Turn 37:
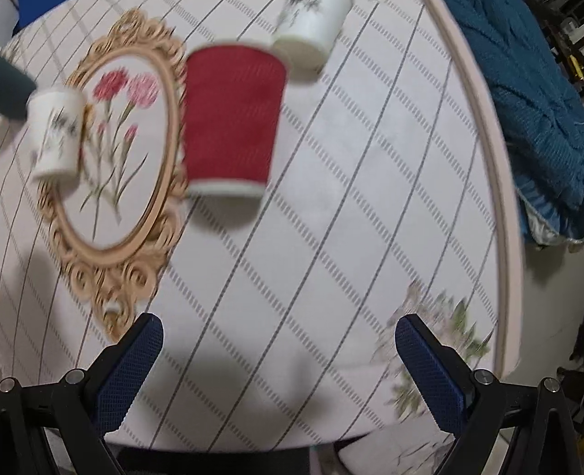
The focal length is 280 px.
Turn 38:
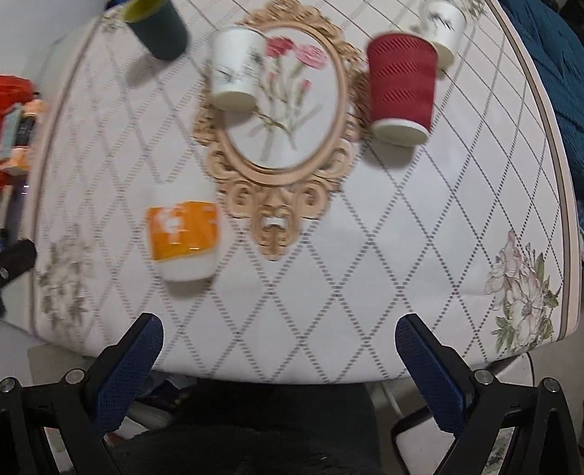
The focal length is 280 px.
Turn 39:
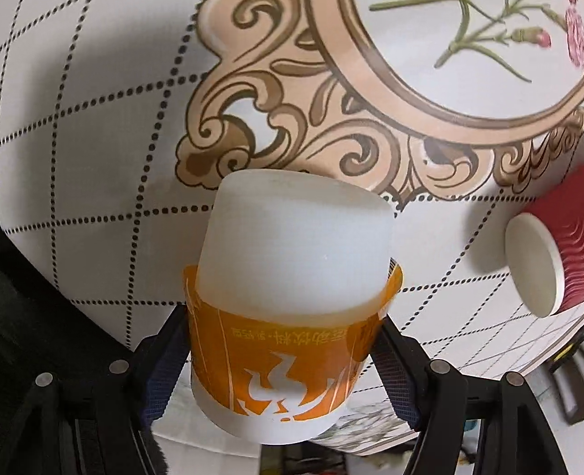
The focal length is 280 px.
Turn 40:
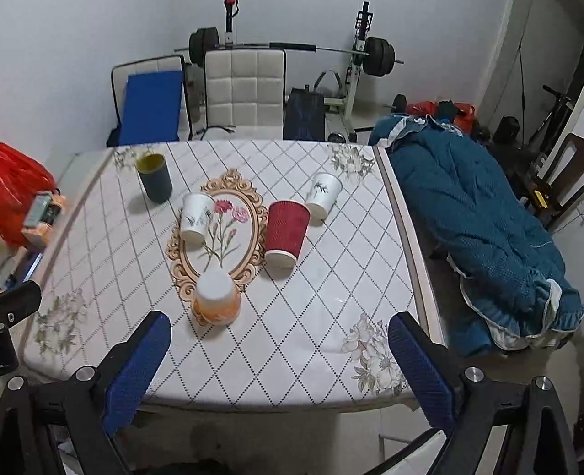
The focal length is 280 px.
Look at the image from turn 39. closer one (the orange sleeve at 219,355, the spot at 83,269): the orange sleeve at 219,355
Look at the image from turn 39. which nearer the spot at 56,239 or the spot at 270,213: the spot at 270,213
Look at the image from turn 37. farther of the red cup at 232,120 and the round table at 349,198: the round table
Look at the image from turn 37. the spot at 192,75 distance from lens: 175 mm
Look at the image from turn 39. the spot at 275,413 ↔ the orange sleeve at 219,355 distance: 29 mm
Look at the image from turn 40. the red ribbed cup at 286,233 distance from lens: 526 mm
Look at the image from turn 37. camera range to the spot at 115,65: 240 mm
